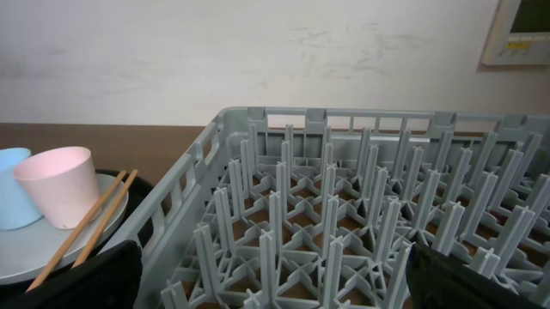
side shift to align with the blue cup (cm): 31.3 to the left
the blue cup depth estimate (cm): 34.1
